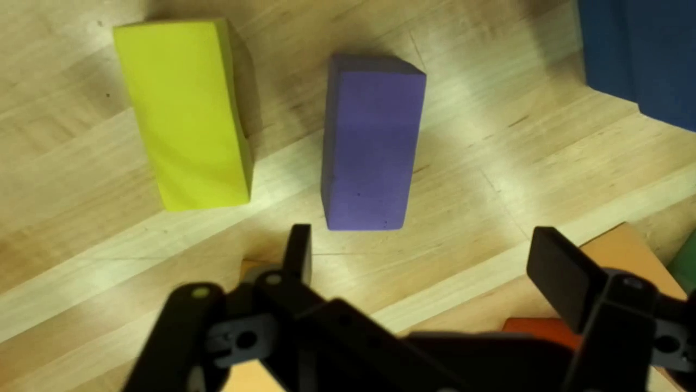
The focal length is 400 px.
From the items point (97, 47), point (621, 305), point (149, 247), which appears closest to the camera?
point (621, 305)

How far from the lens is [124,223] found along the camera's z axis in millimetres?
214

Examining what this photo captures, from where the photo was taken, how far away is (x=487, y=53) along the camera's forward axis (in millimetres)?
201

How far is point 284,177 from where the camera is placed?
0.215m

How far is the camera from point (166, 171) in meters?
0.166

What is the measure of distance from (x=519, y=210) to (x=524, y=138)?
48mm

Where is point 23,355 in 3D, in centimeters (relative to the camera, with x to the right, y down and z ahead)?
(-19.9, 9.7, 24.4)

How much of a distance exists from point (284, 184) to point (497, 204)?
130 mm

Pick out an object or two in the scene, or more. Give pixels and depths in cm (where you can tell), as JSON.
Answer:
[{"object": "red block", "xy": [541, 329]}, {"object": "yellow block", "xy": [181, 116], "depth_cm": 15.6}, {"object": "purple block", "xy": [376, 152], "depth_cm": 17.8}]

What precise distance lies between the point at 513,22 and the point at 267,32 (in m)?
0.119

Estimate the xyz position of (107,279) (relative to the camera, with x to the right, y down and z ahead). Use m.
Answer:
(-0.137, 0.048, 0.228)

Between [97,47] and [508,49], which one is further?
[508,49]

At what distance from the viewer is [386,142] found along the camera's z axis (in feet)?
0.580

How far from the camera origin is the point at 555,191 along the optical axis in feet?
0.807

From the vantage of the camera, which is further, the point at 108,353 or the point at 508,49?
the point at 108,353

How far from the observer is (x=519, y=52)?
0.667 feet

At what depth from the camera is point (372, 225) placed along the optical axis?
0.195 metres
